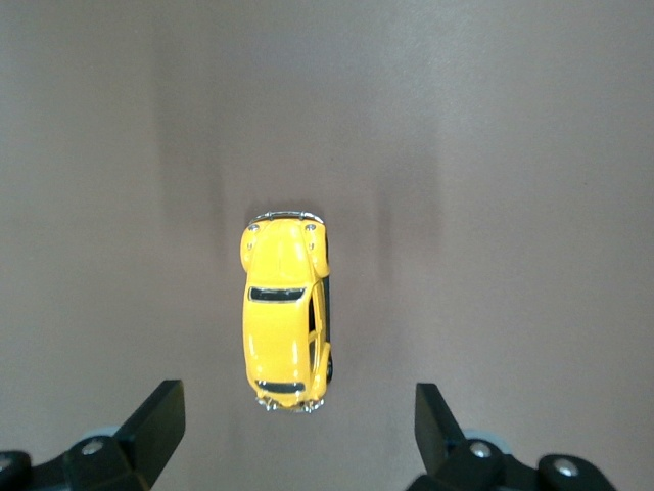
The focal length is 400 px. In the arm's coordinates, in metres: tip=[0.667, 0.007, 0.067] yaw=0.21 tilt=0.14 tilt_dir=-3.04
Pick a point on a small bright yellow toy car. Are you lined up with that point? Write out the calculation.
Small bright yellow toy car: at (287, 347)
Going straight down, the gripper lands at: (321, 349)
Offset right in the image ≈ -0.014 m
Offset up in the image ≈ 0.005 m
Image right, in the arm's axes = (cos(yaw), sin(yaw)) = (cos(0.21), sin(0.21)) = (0.978, 0.208)
Image up, in the arm's axes = (-sin(yaw), cos(yaw)) = (-0.208, 0.978)
Move = offset right · image right + offset up · image up = -0.014 · (0.978, 0.208) + 0.005 · (-0.208, 0.978) = (-0.015, 0.002) m
Target = tip + move = (0.667, 0.007) + (-0.015, 0.002) = (0.652, 0.009) m
Length of the move = √((-0.015)² + 0.002²) = 0.015 m
Lined up (within 0.02 m)? 0.015 < 0.02, so yes
